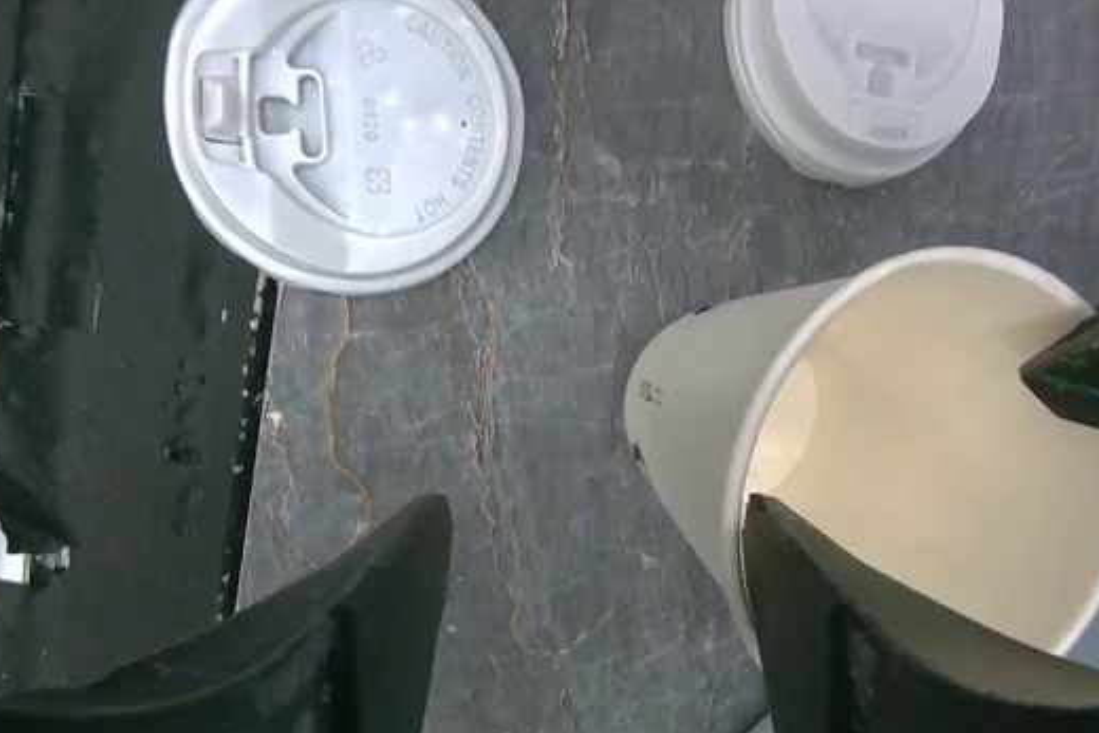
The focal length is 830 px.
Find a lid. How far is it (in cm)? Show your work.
Pixel: (345, 94)
Edge pixels: (165, 114), (523, 114)
Apparent size = 523 − 165 = 358 px
Real size ≈ 8.8 cm
Depth = focal length × real size / apparent size = 830 × 8.8 / 358 = 20.4 cm
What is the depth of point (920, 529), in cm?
19.9
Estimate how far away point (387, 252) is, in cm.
21.4
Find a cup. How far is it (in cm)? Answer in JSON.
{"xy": [861, 400], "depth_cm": 22.0}
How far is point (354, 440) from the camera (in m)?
0.237
